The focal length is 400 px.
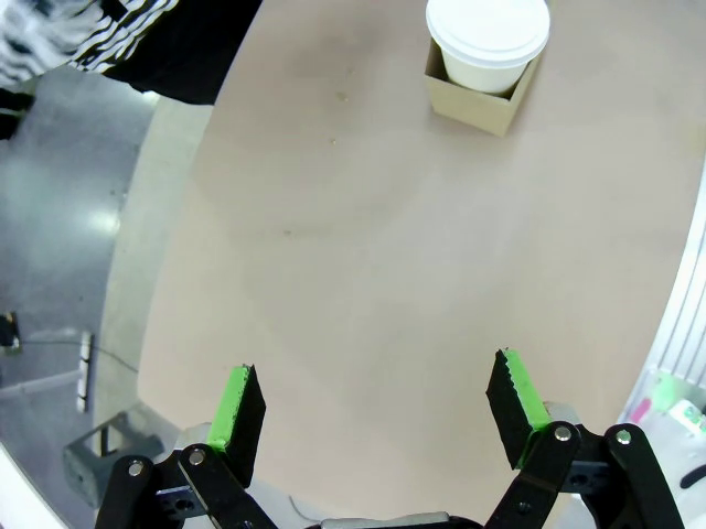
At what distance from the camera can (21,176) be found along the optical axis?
2035mm

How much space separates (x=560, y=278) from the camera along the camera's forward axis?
376mm

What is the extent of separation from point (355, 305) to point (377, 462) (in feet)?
0.623

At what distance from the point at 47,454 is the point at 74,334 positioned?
115.3 centimetres

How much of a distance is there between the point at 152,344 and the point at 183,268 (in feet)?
0.428

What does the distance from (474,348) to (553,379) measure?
0.094 metres

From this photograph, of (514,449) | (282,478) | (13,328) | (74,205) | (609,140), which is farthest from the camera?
(13,328)

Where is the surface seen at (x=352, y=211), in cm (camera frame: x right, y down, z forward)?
(0.0, -6.6, 44.0)

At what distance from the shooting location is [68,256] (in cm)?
181.5

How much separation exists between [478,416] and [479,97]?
32.3 centimetres

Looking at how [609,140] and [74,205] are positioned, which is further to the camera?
[74,205]

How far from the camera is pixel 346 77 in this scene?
43.8 centimetres

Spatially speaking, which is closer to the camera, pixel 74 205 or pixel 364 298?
pixel 364 298

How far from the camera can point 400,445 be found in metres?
0.428

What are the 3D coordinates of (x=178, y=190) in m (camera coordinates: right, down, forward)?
(-0.743, -0.342, 1.571)

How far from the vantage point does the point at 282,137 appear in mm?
463

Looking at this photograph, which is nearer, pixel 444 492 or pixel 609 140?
pixel 609 140

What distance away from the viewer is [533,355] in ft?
1.265

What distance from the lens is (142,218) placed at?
5.354 feet

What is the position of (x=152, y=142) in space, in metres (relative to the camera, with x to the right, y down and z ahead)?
(-0.915, -0.584, 1.612)

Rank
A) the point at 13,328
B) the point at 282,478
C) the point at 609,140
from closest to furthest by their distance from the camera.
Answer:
the point at 609,140 < the point at 282,478 < the point at 13,328

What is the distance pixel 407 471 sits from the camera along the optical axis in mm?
426

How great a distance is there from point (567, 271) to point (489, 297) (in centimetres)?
8.8
